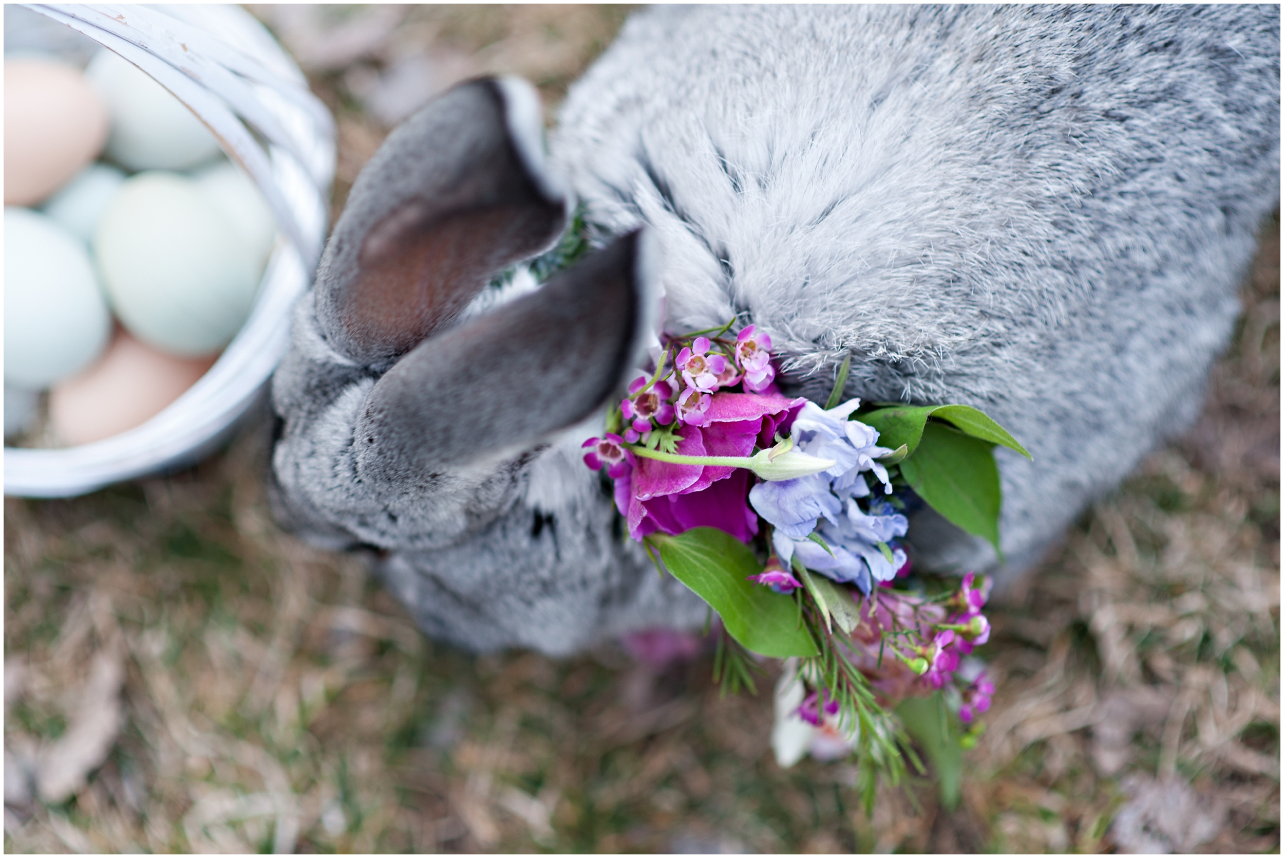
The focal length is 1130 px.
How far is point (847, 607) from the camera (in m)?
0.232
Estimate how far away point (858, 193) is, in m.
0.243
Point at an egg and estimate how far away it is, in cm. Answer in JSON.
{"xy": [173, 265], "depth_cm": 30.0}
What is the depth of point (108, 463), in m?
0.299
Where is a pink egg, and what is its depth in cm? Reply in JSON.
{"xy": [119, 390], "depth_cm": 31.6}
